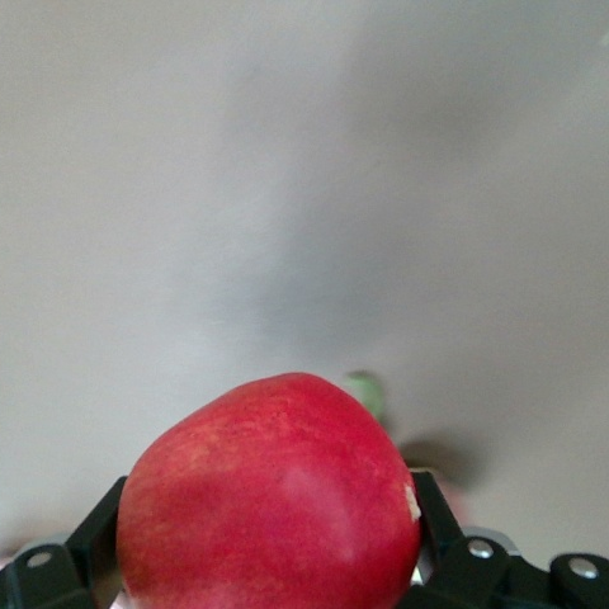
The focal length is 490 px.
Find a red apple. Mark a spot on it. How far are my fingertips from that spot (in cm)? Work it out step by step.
Where the fingertips would meet: pixel (276, 485), depth ≈ 16.4 cm
Red apple: pixel (273, 500), depth ≈ 11.1 cm
Ahead = object depth − fingertip depth = 11.1 − 16.4 = -5.3 cm
Right of the fingertips ≈ 0.3 cm
Down from the fingertips ≈ -1.6 cm
Straight-line distance = √(ahead² + right² + down²) = √((-5.3)² + 0.3² + (-1.6)²) = 5.5 cm
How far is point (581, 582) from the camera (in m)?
0.093
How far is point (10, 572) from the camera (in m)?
0.102
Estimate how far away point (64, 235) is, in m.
0.307
